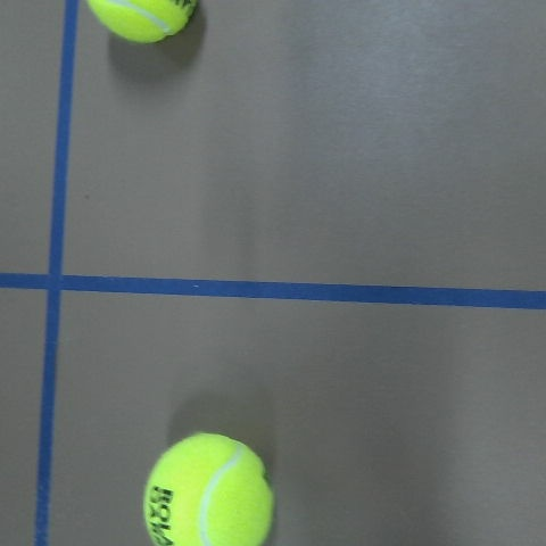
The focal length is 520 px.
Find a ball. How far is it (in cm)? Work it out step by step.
Location: (208, 495)
Opposite edges: (145, 489), (270, 489)
Size in the image = 270 - 145 = 125 px
Physical size ≈ 6.6 cm
Distance = focal length · physical size / size in the image = 520 · 6.6 / 125 = 27.5 cm
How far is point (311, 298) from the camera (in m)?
0.321
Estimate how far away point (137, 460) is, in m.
0.339
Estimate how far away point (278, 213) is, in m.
0.328
